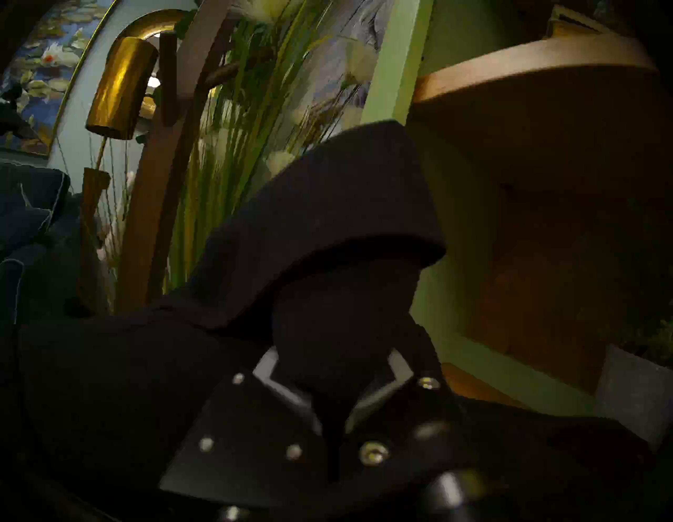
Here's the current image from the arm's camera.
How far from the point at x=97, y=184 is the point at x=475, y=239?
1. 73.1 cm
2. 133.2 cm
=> 2
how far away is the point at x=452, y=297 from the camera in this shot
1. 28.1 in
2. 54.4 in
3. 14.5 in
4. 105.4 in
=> 3
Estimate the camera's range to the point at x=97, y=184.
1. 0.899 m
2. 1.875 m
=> 1
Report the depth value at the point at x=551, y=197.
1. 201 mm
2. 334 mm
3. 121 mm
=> 2
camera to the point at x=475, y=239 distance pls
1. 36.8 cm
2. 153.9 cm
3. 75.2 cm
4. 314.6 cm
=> 1
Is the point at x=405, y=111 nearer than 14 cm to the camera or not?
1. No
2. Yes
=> 1
